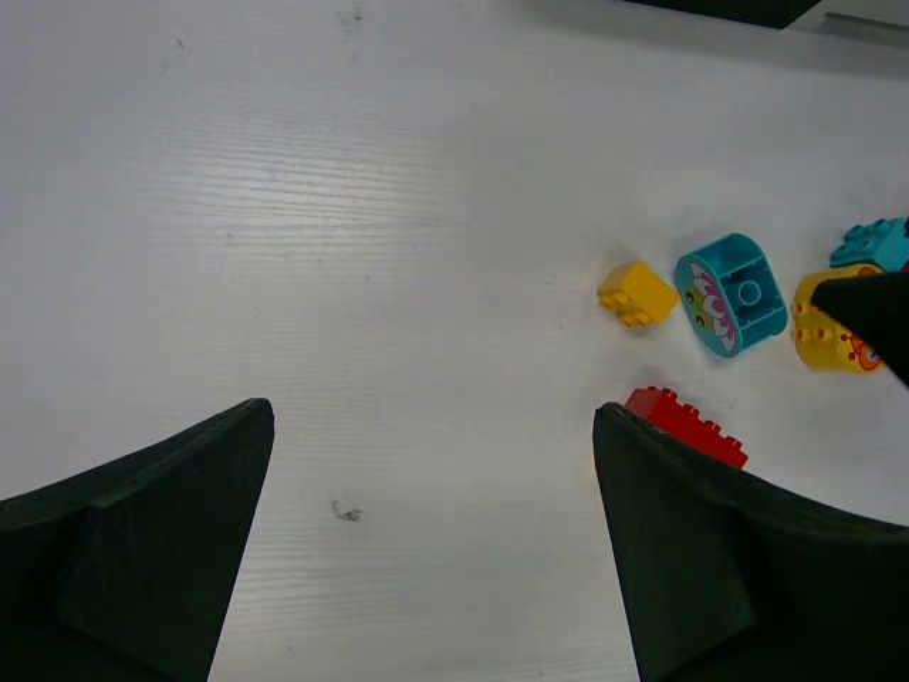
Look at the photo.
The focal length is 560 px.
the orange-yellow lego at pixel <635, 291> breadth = 0.04 m
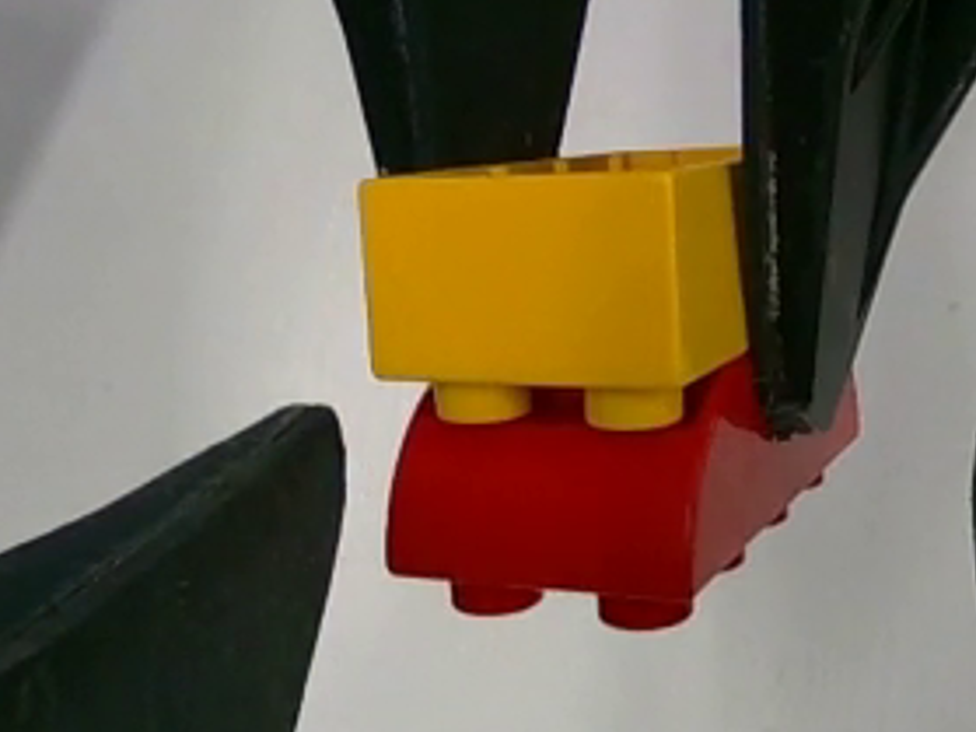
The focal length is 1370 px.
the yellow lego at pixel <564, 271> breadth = 0.02 m
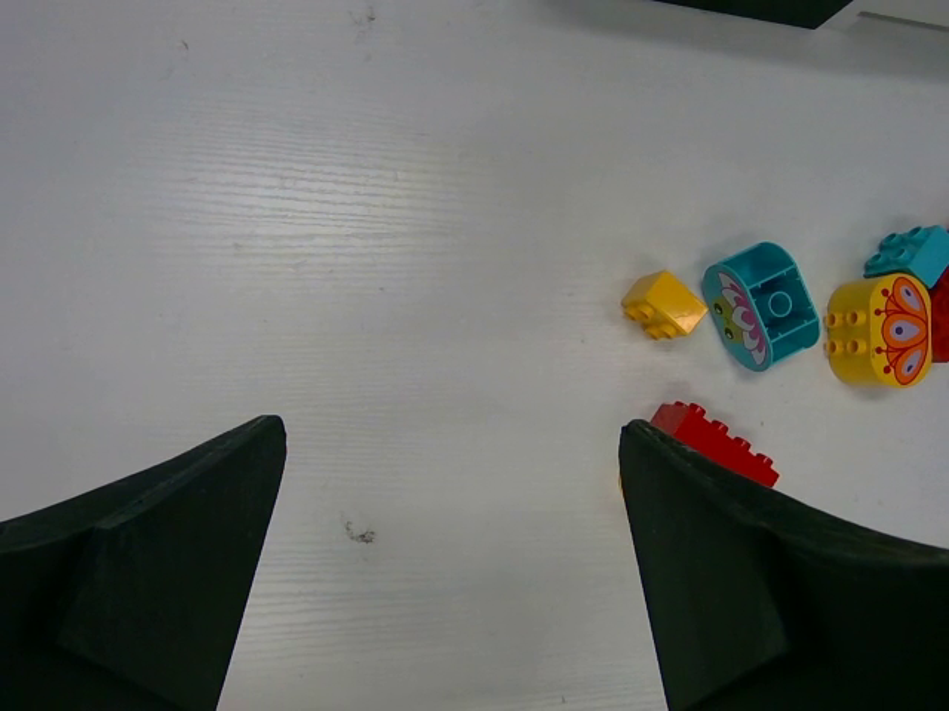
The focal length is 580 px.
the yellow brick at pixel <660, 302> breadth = 0.04 m
